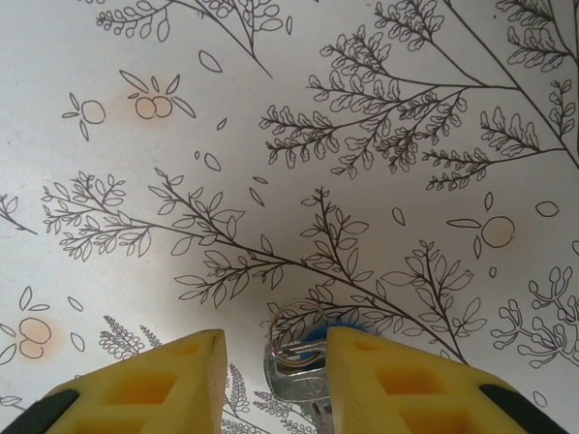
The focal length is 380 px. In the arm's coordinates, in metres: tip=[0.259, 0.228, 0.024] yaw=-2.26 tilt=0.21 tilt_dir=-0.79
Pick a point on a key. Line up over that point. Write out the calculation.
Key: pixel (313, 337)
Spot straight below the gripper: (275, 317)
Gap right in the image ≈ 0.011 m
Gap up in the image ≈ -0.006 m
Image right, in the arm's axes = (cos(yaw), sin(yaw)) = (cos(-2.26), sin(-2.26)) = (-0.636, -0.772)
Image up, in the arm's axes = (-sin(yaw), cos(yaw)) = (0.772, -0.636)
Move = gap right × image right + gap up × image up = 0.011 × (-0.636, -0.772) + (-0.006) × (0.772, -0.636) = (-0.012, -0.005) m
Goal = tip + move = (0.259, 0.228) + (-0.012, -0.005) = (0.247, 0.223) m
Length of the move = √((-0.012)² + (-0.005)²) = 0.013 m
Already lined up (within 0.02 m)? 0.013 < 0.02, so yes
